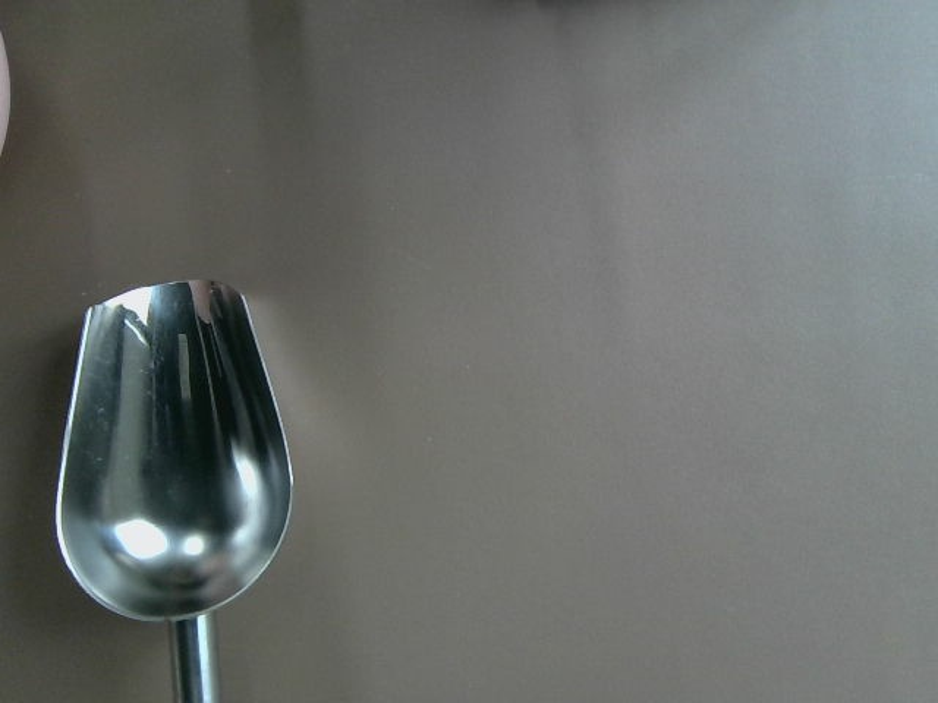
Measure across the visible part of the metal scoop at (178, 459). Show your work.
Physical size ≈ 14.7 cm
Edges: (159, 618), (201, 282)
Size in the image = √((201 - 159)² + (618 - 282)²) = 339 px
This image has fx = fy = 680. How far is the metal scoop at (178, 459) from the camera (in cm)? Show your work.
Distance from the camera = focal length × physical size / size in the image = 680 × 14.7 / 339 = 29.5 cm
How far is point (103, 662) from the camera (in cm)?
32.1
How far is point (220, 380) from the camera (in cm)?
30.8
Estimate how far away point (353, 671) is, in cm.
32.9
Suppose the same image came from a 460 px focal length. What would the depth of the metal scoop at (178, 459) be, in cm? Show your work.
Distance from the camera = focal length × physical size / size in the image = 460 × 14.7 / 339 = 19.9 cm
